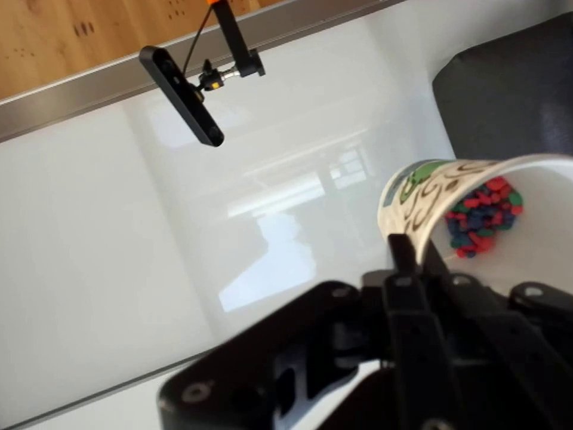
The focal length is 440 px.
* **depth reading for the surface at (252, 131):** 1.74 metres
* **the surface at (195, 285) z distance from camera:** 1.84 metres
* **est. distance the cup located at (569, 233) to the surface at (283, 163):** 1.59 metres
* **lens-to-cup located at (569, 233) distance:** 0.18 metres
